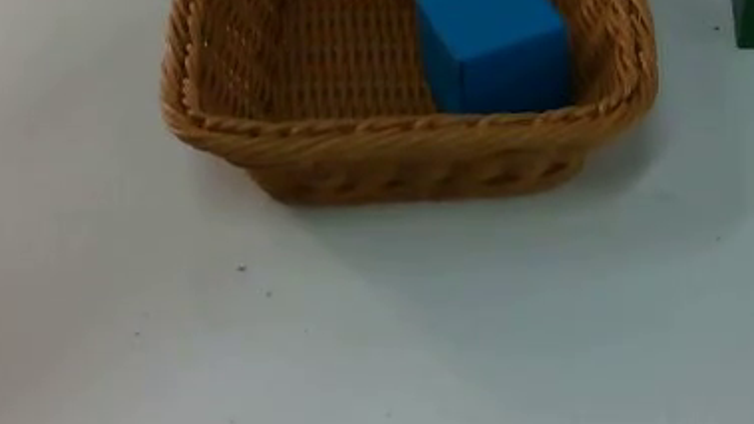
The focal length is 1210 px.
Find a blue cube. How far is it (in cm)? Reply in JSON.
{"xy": [492, 32], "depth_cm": 49.3}
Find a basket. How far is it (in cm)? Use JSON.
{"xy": [293, 78], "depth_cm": 55.3}
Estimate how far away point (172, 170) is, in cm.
52.9
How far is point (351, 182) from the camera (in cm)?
49.4
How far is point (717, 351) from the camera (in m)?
0.466
